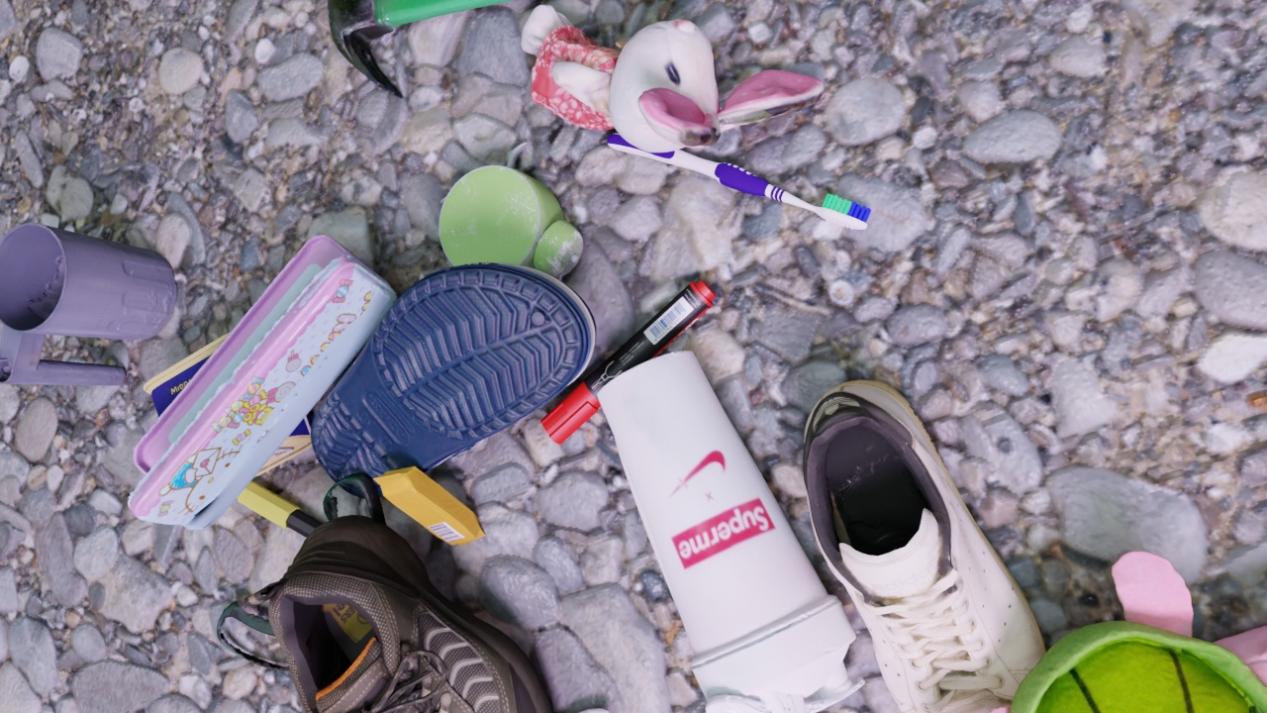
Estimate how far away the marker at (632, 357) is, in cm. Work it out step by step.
Edge pixels: (546, 434), (711, 285)
Physical size across the line of sight ≈ 14.7 cm
Apparent size = sqrt((711 - 546)^2 + (434 - 285)^2) = 222 px
Focal length ≈ 910 px
Depth = focal length * physical size / apparent size = 910 * 14.7 / 222 = 60.3 cm
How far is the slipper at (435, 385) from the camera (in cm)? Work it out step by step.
Edge pixels: (313, 451), (582, 300)
Physical size across the line of sight ≈ 20.8 cm
Apparent size = sqrt((582 - 313)^2 + (451 - 300)^2) = 308 px
Depth = focal length * physical size / apparent size = 910 * 20.8 / 308 = 61.5 cm
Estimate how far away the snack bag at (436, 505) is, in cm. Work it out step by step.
Edge pixels: (386, 472), (476, 540)
Physical size across the line of sight ≈ 7.6 cm
Apparent size = sqrt((476 - 386)^2 + (540 - 472)^2) = 113 px
Depth = focal length * physical size / apparent size = 910 * 7.6 / 113 = 61.2 cm
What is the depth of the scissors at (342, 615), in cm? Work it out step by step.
Edge pixels: (348, 475), (348, 662)
Physical size across the line of sight ≈ 13.6 cm
Apparent size = 662 - 475 = 187 px
Depth = focal length * physical size / apparent size = 910 * 13.6 / 187 = 66.2 cm
